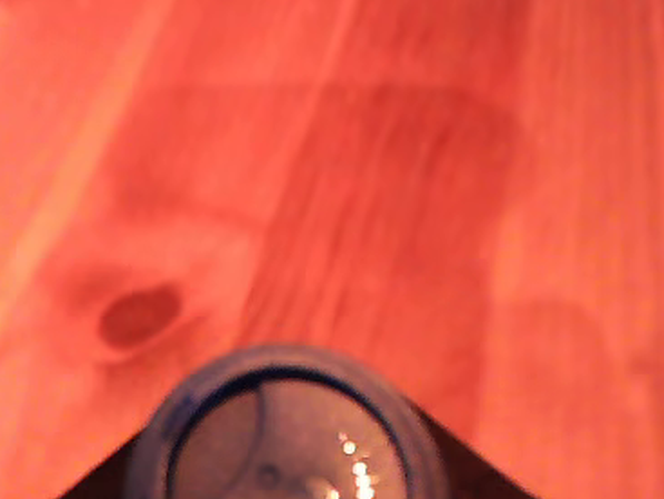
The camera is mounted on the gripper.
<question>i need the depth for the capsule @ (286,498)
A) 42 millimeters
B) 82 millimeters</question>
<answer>B</answer>
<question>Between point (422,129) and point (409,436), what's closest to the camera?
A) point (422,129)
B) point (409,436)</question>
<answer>B</answer>
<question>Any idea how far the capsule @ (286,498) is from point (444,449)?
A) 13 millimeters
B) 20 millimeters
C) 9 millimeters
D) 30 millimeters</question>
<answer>D</answer>
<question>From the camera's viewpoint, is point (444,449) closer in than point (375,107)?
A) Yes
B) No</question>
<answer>A</answer>
